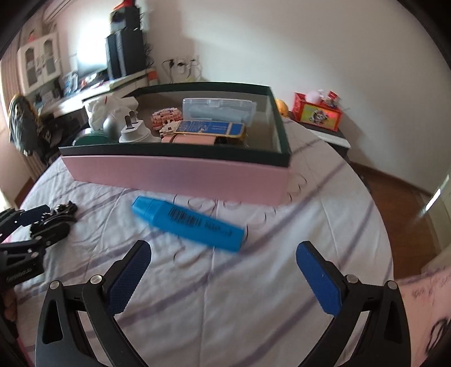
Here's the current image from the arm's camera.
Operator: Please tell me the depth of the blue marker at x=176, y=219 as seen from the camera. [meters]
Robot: About 0.133 meters.
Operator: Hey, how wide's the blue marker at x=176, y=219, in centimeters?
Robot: About 2.2 centimeters.
